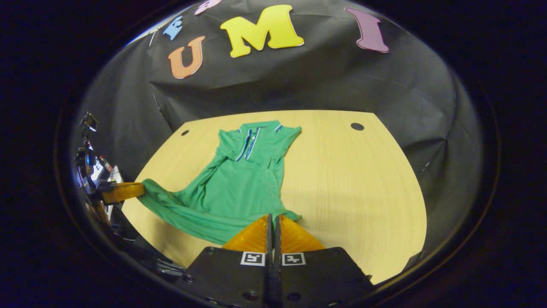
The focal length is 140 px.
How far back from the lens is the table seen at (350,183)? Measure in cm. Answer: 28.4 cm
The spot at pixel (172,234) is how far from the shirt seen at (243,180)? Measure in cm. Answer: 27.3 cm
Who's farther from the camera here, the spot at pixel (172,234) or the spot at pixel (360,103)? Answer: the spot at pixel (360,103)
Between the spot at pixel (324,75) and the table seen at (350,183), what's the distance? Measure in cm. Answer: 48.1 cm
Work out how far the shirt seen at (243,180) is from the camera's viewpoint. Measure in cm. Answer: 33.6 cm
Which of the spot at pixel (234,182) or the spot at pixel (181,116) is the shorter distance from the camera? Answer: the spot at pixel (234,182)
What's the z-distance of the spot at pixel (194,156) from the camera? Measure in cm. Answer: 45.0 cm
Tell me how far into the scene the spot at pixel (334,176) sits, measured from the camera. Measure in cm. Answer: 30.9 cm
